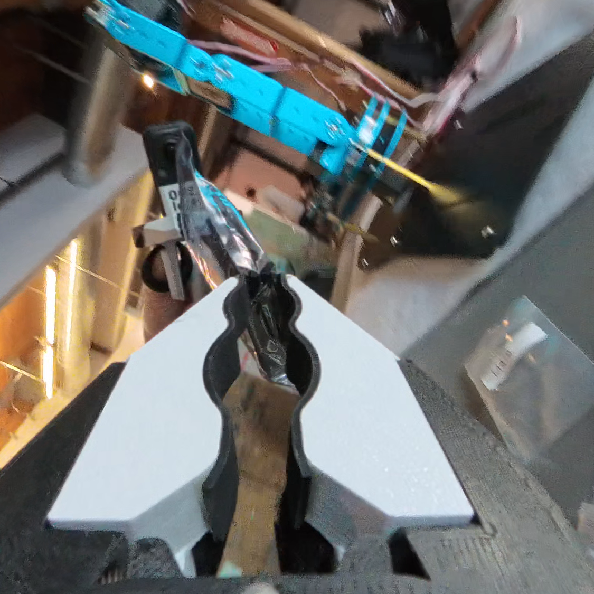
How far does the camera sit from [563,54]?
0.815ft

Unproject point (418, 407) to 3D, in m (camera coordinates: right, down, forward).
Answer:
(0.023, 0.022, 0.084)

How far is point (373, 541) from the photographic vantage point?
60mm

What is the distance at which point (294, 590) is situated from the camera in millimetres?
51

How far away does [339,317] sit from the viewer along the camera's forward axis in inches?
4.35

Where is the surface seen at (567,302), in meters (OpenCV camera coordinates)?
(0.099, 0.003, 0.166)

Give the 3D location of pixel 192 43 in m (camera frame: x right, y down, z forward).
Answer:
(-0.091, -0.214, 0.367)

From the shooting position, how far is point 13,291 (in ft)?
8.481

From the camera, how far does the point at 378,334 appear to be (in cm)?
31.3

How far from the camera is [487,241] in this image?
0.721 ft

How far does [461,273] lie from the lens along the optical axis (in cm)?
24.1

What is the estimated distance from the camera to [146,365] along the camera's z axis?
9.1 centimetres
